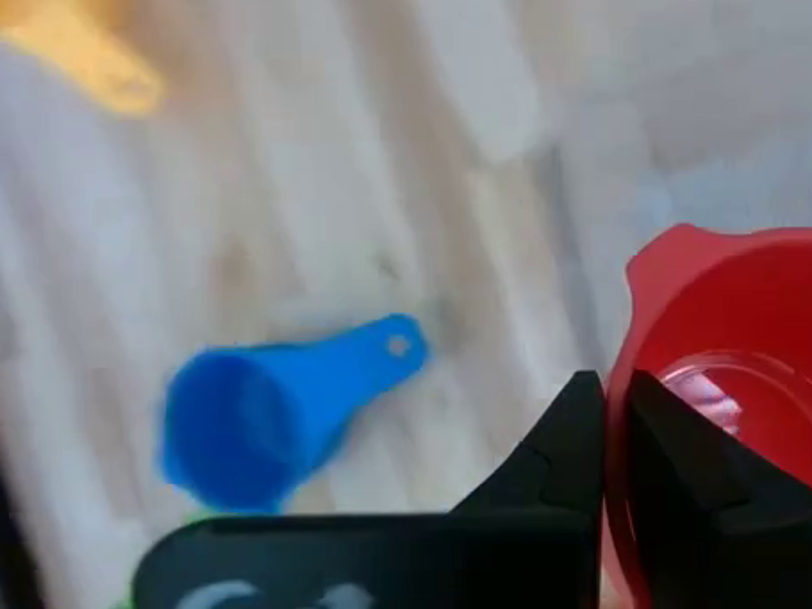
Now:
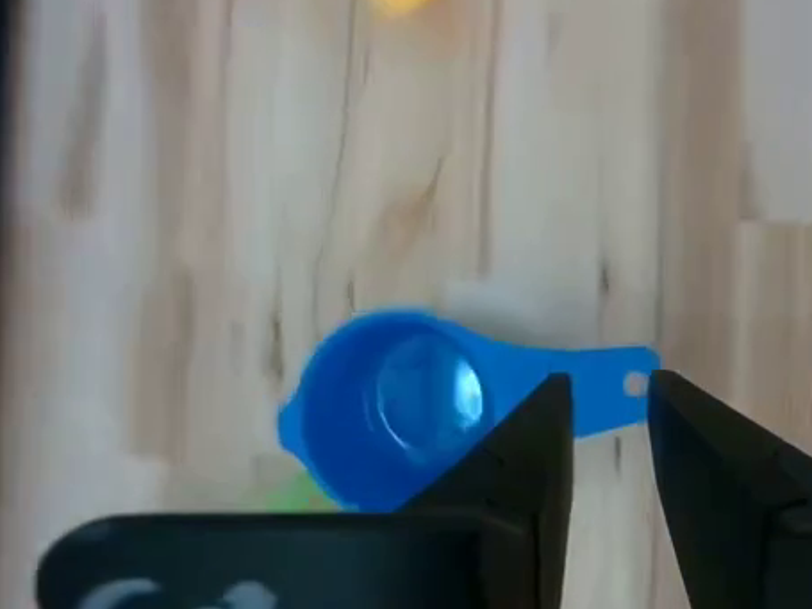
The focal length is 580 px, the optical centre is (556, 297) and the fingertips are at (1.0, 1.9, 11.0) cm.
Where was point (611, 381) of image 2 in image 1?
[378, 347]
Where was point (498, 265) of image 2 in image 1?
[305, 282]
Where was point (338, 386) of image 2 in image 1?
[201, 422]
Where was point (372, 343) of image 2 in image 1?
[206, 381]
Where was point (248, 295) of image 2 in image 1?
[143, 374]
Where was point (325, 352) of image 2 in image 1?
[171, 400]
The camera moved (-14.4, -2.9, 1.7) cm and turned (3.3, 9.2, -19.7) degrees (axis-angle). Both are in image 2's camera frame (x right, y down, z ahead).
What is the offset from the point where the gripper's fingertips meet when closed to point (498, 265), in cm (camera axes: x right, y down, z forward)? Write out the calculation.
Match in image 1: (305, 282)
Lens distortion: small
With the camera's turn undone = (305, 282) rotated by (-3.3, -9.2, 19.7) degrees = (205, 208)
Parallax in x = 205 − 498 = -293 px
Pixels from centre = 205 − 556 = -351 px
Depth = (focal length × move right − pixels from centre × move ahead) / parallax = (580 × (-14.4) − (-351) × 1.7) / (-293) = (-8352 − (-596.7)) / (-293) = -7755.3 / (-293) = 26.5 cm
Right of the camera = (x − centre x) × depth / focal length = (498 − 556) × 26.5 / 580 = -2.6 cm
Down from the camera = (y − centre y) × depth / focal length = (265 − 297) × 26.5 / 580 = -1.5 cm
From the fingertips = (right, down, depth) − fingertips = (-2.6, -1.5, 26.5) − (1.0, 1.9, 11.0) = (-3.6, -3.4, 15.5) cm
Between the fingers? no
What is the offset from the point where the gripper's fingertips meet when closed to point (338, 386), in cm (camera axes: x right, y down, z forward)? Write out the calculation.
Match in image 1: (201, 422)
Lens distortion: small
With the camera's turn undone = (201, 422) rotated by (-3.3, -9.2, 19.7) degrees = (23, 312)
Parallax in x = 23 − 338 = -315 px
Pixels from centre = 23 − 556 = -533 px
Depth = (focal length × move right − pixels from centre × move ahead) / parallax = (580 × (-14.4) − (-533) × 1.7) / (-315) = (-8352 − (-906.1)) / (-315) = -7445.9 / (-315) = 23.6 cm
Right of the camera = (x − centre x) × depth / focal length = (338 − 556) × 23.6 / 580 = -8.9 cm
Down from the camera = (y − centre y) × depth / focal length = (386 − 297) × 23.6 / 580 = 3.6 cm
From the fingertips = (right, down, depth) − fingertips = (-8.9, 3.6, 23.6) − (1.0, 1.9, 11.0) = (-9.9, 1.7, 12.6) cm
Between the fingers? no
